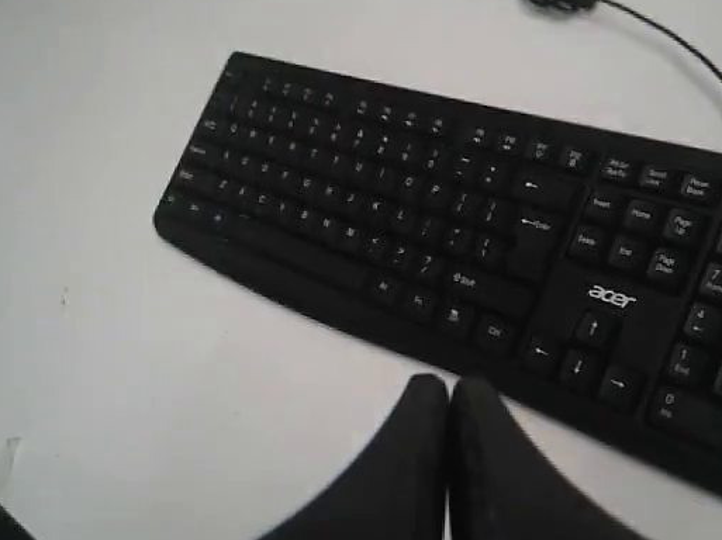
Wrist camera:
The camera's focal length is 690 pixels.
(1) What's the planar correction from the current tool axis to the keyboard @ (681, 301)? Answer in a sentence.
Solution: It's 105 mm right and 46 mm down in the gripper's frame.
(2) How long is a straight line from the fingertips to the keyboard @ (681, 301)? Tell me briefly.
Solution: 209 mm in a straight line.
